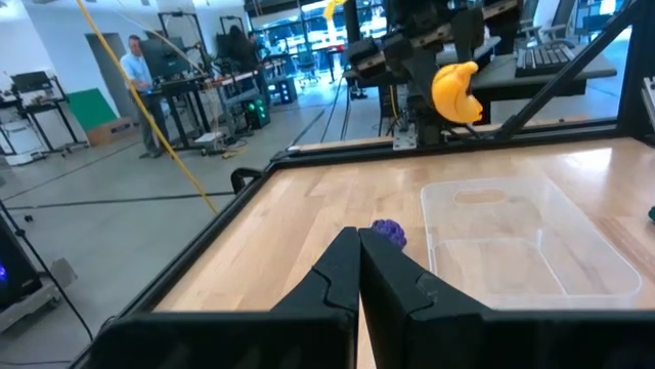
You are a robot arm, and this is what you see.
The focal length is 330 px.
camera view, up or down, to get the fingers pointed at the container at <519, 250>
a: down b: up
Answer: a
Is the banana at <457, 106> left or right of the gripper, and by how much?
a: 10.9 centimeters to the left b: 10.9 centimeters to the right
Answer: b
Find the left/right offset of the container at <519, 250> relative to the tips of the gripper.
a: 20.7 centimeters to the left b: 20.7 centimeters to the right
Answer: b
